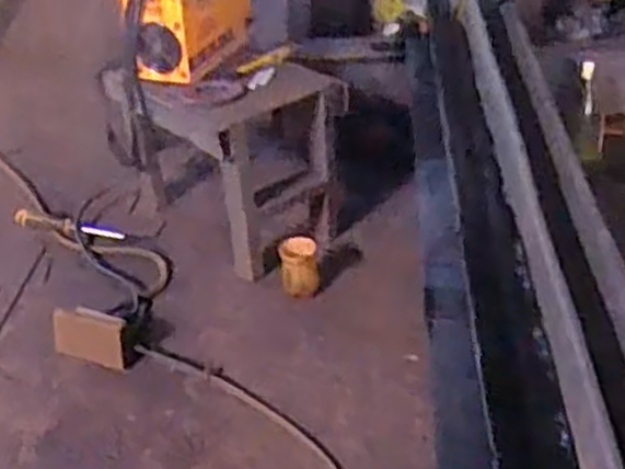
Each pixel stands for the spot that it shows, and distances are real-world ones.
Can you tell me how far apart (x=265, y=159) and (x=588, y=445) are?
0.775 metres

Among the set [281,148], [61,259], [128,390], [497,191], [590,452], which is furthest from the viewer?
[61,259]

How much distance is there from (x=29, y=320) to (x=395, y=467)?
0.656 m

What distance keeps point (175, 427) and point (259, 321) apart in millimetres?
249

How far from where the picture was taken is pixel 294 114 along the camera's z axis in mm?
1315

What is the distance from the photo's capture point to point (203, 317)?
134.2 cm

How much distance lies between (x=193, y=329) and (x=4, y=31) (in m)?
1.503

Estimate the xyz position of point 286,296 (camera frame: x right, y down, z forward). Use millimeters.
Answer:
(-43, 100, 1387)

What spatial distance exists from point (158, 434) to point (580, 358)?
624 mm

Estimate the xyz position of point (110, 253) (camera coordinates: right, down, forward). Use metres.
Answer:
(-0.353, 0.033, 1.478)

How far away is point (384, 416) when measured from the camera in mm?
1144

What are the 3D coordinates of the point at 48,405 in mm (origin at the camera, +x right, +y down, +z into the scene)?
(-374, 243, 1199)

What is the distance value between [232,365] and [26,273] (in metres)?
0.448

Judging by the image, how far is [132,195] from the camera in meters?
1.634

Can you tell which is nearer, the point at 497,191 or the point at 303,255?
the point at 497,191

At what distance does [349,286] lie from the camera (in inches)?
55.22

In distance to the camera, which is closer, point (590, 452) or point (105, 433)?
point (590, 452)

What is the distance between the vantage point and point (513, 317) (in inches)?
35.14

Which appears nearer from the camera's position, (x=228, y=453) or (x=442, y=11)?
(x=228, y=453)

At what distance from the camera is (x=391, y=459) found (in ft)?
3.558

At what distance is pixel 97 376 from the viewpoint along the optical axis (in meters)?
1.236

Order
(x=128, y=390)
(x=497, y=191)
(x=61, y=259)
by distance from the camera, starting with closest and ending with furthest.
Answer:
(x=497, y=191) < (x=128, y=390) < (x=61, y=259)

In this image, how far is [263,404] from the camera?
1.166 metres
